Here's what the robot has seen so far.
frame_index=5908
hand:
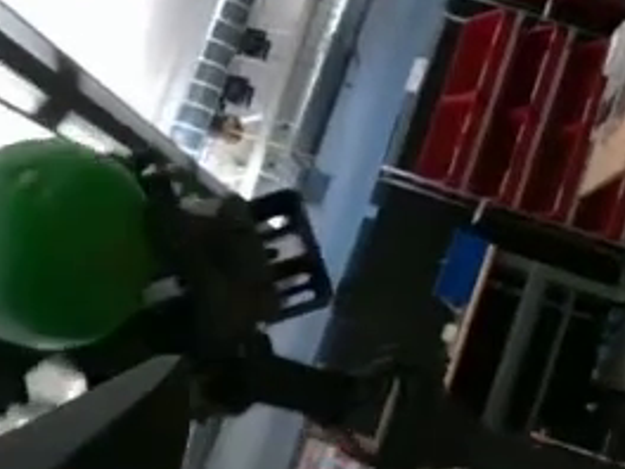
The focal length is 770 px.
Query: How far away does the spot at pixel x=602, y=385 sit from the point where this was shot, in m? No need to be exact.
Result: 4.1
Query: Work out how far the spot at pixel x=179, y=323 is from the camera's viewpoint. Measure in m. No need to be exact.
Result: 0.3
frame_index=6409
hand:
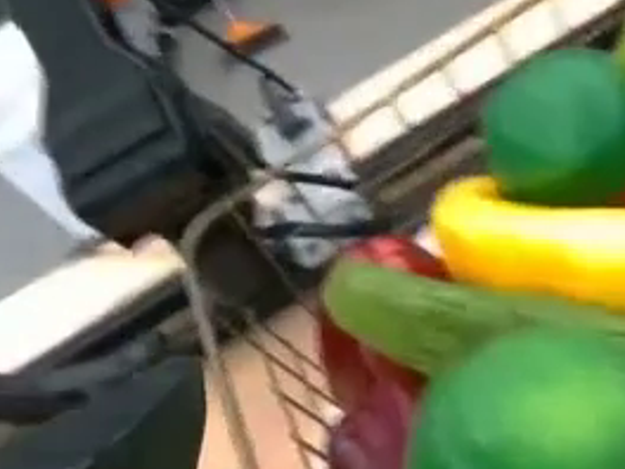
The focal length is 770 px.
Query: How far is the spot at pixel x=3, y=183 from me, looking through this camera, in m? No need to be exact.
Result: 2.9
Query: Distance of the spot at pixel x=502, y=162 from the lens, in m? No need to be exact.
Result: 0.3
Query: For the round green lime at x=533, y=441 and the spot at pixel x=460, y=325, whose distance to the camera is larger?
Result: spot at pixel x=460, y=325
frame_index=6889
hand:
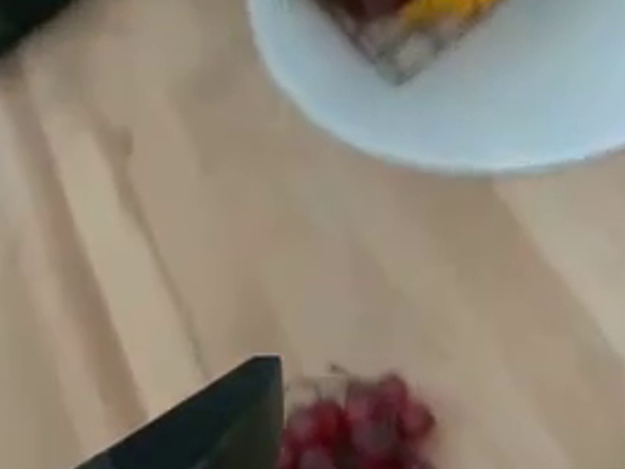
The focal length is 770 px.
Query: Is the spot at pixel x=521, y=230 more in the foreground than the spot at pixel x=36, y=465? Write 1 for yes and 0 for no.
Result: 1
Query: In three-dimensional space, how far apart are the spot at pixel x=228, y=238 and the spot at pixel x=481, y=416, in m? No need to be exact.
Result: 0.2
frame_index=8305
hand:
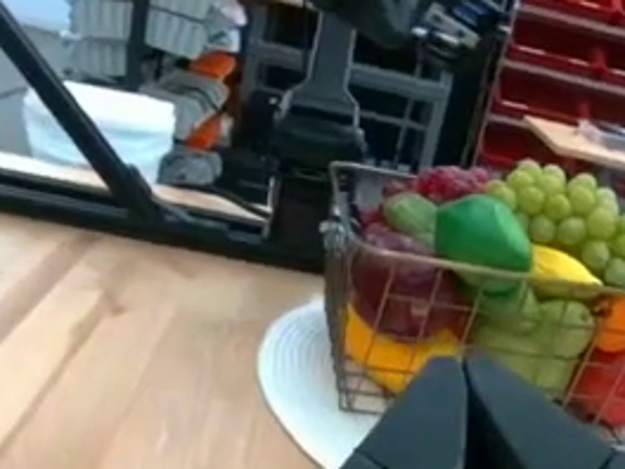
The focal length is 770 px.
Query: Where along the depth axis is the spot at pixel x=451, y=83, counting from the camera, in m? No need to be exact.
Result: 4.2
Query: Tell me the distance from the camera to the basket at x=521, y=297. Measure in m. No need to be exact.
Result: 0.5
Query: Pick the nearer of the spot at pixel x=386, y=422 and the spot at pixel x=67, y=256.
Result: spot at pixel x=386, y=422
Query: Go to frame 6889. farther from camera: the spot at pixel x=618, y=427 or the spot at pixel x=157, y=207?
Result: spot at pixel x=157, y=207
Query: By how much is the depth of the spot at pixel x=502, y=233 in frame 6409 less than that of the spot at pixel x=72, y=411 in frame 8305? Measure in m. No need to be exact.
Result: 0.2
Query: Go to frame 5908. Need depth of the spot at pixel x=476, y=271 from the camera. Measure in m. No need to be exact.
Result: 4.2
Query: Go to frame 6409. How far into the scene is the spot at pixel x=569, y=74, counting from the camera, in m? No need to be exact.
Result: 0.3
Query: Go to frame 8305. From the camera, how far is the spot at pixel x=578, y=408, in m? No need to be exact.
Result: 0.5
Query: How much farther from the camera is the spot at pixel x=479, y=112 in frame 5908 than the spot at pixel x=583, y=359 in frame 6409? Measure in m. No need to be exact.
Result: 4.3
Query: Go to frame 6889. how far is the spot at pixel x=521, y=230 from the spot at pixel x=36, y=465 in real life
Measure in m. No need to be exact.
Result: 0.3
